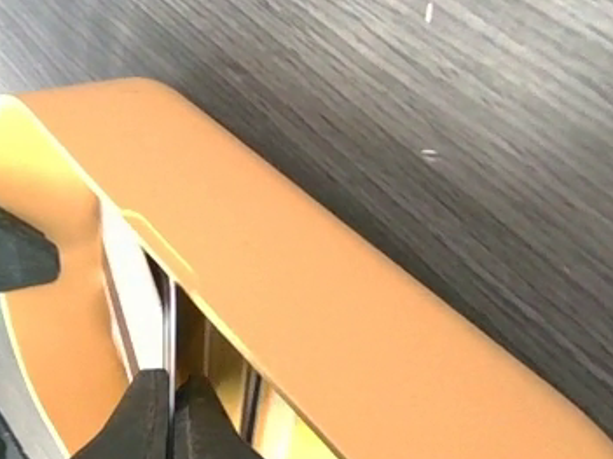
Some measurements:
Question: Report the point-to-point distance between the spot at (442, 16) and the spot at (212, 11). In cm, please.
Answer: 6.2 cm

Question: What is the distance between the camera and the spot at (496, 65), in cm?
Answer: 13.1 cm

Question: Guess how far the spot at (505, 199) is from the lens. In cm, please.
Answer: 13.8 cm

